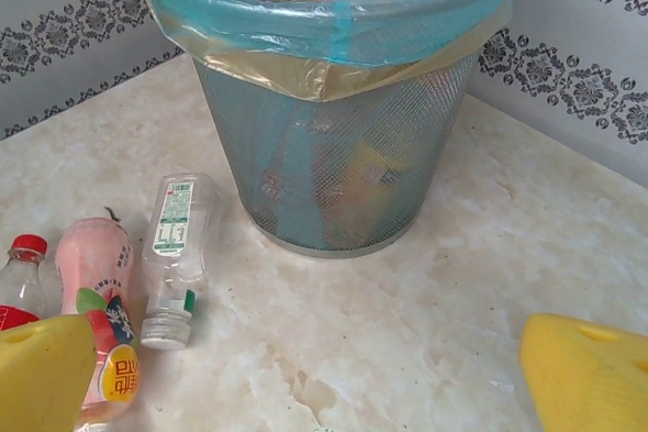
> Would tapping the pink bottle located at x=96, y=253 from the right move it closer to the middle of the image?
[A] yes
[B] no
B
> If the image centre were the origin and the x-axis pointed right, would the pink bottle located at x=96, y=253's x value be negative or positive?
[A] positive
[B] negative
B
